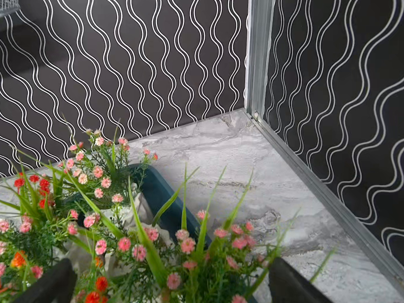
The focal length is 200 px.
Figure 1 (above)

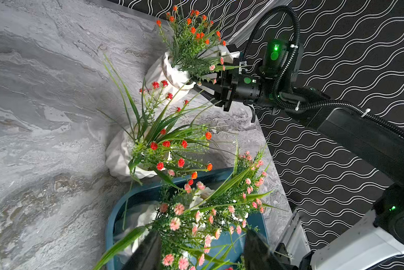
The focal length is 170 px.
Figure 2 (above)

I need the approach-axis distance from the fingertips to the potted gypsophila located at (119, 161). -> Counting only the direction the gripper points, the potted gypsophila located at (119, 161) is ahead of the jaw tips by 153 mm.
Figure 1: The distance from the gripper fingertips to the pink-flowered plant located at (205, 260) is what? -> The gap from the gripper tips to the pink-flowered plant located at (205, 260) is around 60 mm.
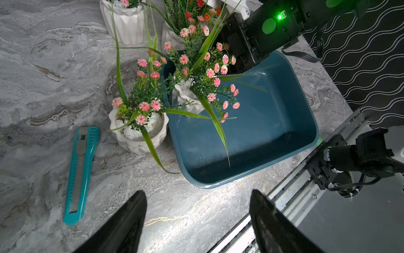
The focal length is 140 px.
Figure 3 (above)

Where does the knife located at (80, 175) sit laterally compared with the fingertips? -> The left-right offset of the knife located at (80, 175) with respect to the end effector is 193 mm to the left.
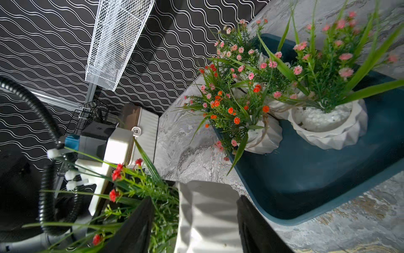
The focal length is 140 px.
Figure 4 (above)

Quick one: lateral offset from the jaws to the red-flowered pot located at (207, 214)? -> Taken left-right from the claw, the red-flowered pot located at (207, 214) is located 11 mm to the right.
